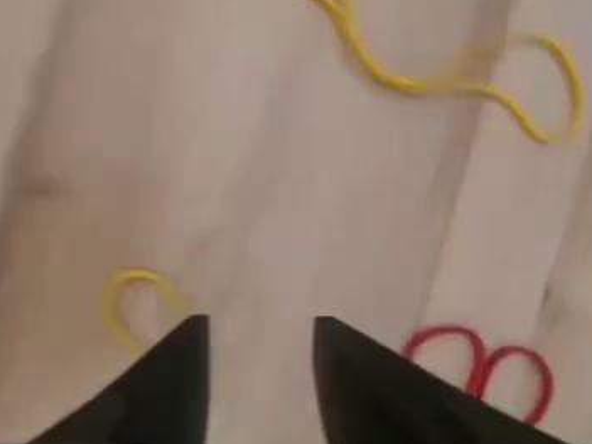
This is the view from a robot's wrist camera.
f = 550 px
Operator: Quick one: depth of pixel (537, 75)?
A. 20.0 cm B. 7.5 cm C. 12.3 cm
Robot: A
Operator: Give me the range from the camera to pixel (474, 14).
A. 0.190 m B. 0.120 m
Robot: A
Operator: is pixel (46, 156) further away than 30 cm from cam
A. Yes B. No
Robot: B
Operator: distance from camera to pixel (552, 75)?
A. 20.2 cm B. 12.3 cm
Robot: A
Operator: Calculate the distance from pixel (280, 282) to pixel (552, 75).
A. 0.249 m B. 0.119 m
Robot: B
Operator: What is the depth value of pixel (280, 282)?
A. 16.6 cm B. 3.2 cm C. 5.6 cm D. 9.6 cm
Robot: A
